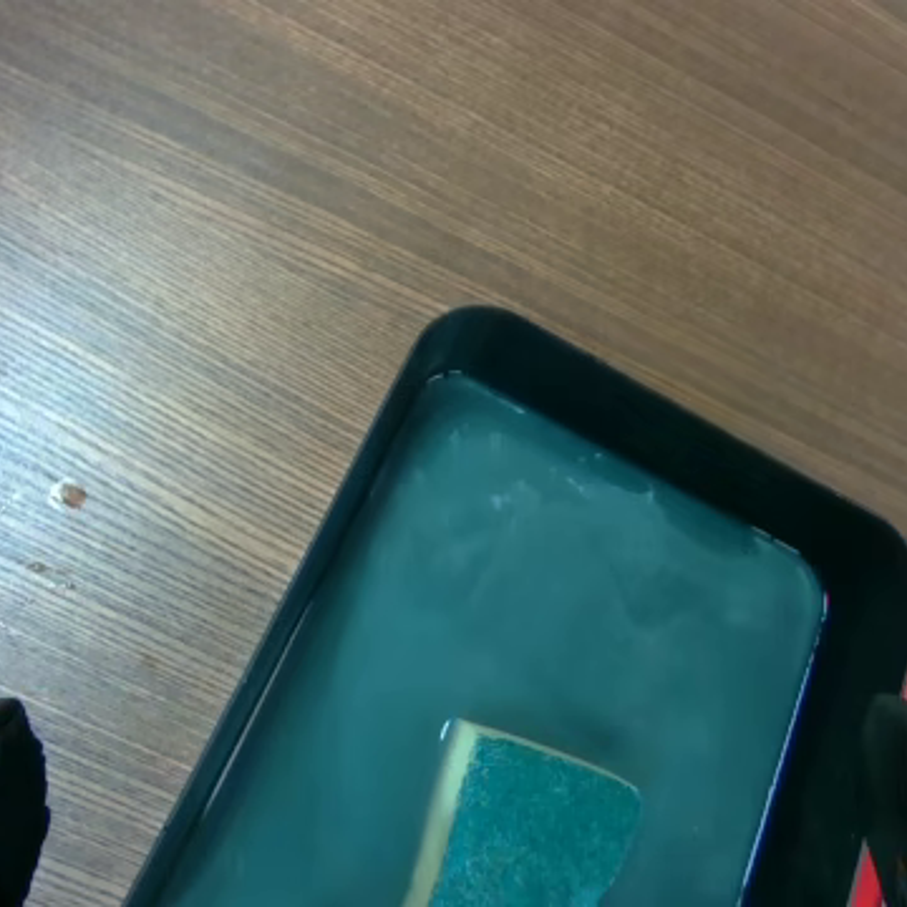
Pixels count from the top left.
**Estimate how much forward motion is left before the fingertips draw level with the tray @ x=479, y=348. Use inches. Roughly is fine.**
7 inches forward.

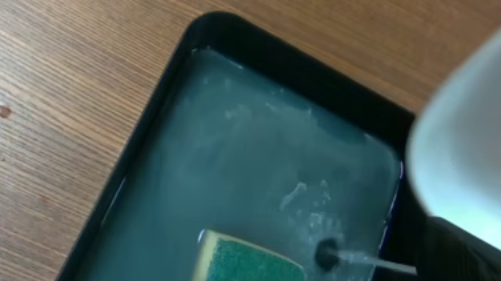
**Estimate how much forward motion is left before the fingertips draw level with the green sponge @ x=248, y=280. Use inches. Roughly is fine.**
4 inches forward.

